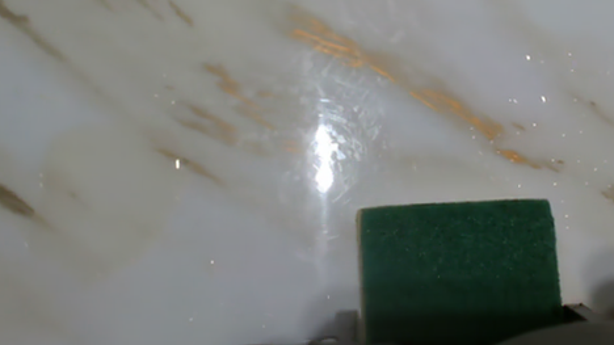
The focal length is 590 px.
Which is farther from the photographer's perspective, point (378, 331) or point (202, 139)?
point (202, 139)

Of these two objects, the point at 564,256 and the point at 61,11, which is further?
the point at 61,11

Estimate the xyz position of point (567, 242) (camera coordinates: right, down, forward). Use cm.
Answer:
(10.7, 2.9, 23.6)

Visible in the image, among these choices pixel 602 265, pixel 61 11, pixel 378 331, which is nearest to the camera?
pixel 378 331

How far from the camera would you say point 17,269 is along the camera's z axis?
0.247 metres

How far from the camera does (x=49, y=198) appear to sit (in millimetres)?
249

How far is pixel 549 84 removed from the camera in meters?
0.244

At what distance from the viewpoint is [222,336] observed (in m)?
0.240

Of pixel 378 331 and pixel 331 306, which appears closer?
pixel 378 331

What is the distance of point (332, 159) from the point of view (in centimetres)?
24.5

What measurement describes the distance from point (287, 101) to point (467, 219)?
9.0cm

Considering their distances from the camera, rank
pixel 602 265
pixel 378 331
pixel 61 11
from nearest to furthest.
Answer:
pixel 378 331
pixel 602 265
pixel 61 11

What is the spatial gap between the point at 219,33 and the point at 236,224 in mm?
81

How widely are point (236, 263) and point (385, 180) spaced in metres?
0.069

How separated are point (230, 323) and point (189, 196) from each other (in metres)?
0.054

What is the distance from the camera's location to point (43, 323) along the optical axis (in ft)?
0.800

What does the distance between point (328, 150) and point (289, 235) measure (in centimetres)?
3.9

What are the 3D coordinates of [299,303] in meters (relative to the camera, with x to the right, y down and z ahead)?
(-0.003, 0.053, 0.239)

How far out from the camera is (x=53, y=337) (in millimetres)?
243

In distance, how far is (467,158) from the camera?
0.242 m

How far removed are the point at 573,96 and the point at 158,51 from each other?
6.90 inches

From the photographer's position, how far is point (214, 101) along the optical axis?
0.251 metres

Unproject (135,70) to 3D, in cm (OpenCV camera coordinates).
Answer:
(-7.0, -4.2, 25.4)
